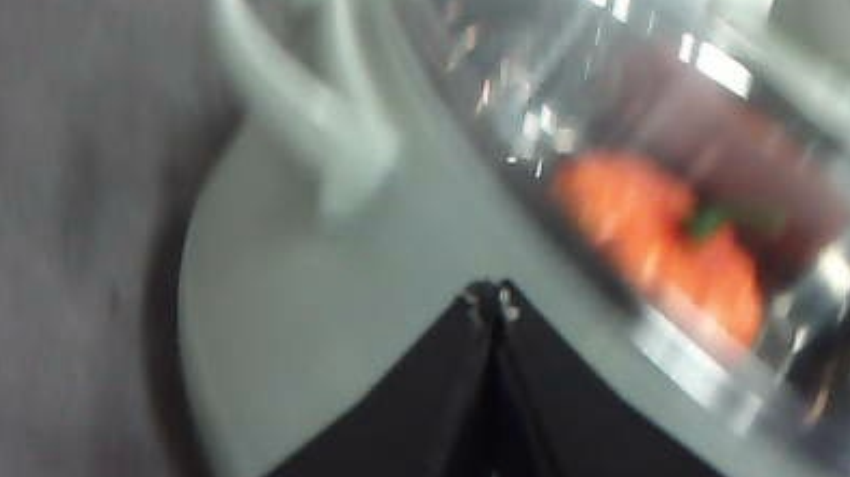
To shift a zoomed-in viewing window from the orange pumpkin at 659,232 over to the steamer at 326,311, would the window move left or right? Left.
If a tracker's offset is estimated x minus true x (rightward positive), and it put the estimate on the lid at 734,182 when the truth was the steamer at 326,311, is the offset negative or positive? Positive.
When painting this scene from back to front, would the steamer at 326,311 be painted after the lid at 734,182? Yes.
